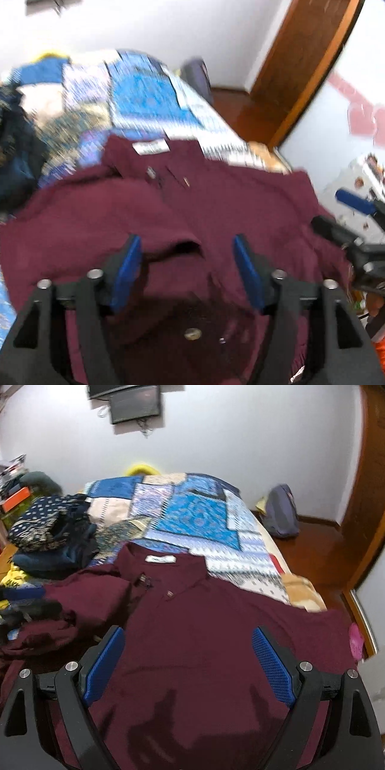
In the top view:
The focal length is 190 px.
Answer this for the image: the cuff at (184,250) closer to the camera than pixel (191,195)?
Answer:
Yes.
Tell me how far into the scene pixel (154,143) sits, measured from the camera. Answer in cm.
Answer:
Around 36.1 cm.
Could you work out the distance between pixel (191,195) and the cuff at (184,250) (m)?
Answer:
Around 0.109 m.
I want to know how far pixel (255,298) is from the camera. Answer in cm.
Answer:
Around 7.4 cm.
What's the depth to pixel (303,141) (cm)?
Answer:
Around 108.3 cm.
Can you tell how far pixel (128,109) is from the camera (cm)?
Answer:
Around 41.5 cm.
